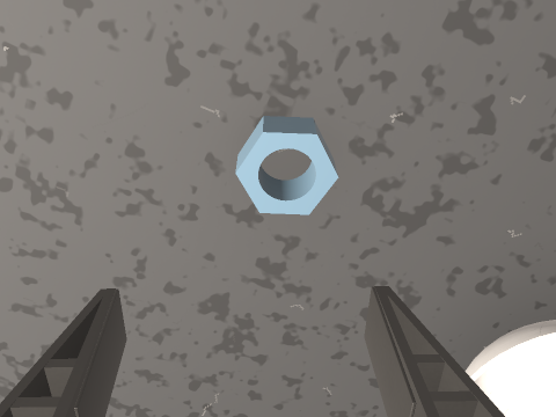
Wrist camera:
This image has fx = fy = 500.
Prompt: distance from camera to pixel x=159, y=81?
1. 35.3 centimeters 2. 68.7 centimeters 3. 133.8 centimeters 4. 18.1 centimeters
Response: 4.

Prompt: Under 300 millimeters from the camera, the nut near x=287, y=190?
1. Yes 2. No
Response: 1.

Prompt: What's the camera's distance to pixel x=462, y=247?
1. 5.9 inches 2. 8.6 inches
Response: 2.

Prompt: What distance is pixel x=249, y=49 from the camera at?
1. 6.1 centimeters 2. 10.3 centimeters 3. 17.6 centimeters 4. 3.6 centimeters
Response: 3.

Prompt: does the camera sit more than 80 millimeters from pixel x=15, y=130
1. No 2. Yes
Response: 2.

